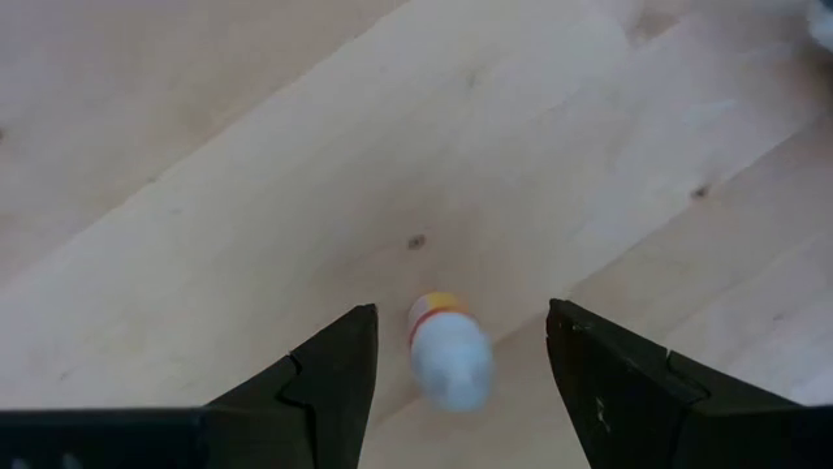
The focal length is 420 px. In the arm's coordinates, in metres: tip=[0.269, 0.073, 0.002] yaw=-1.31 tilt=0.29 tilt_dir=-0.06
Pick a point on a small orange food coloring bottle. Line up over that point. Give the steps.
Small orange food coloring bottle: at (443, 351)
Going straight down, the gripper lands at: (459, 313)
Gap right in the picture ≈ -0.008 m
Gap up in the picture ≈ -0.002 m
Picture right, in the arm's axes = (cos(yaw), sin(yaw)) = (cos(-1.31), sin(-1.31)) = (0.258, -0.966)
Picture up, in the arm's axes = (-sin(yaw), cos(yaw)) = (0.966, 0.258)
Move = gap right × picture right + gap up × picture up = -0.008 × (0.258, -0.966) + (-0.002) × (0.966, 0.258) = (-0.004, 0.007) m
Target = tip + move = (0.269, 0.073) + (-0.004, 0.007) = (0.265, 0.080) m
Distance to move = √((-0.004)² + 0.007²) = 0.008 m
Lined up before the move (within 0.02 m)? 0.008 < 0.02, so yes
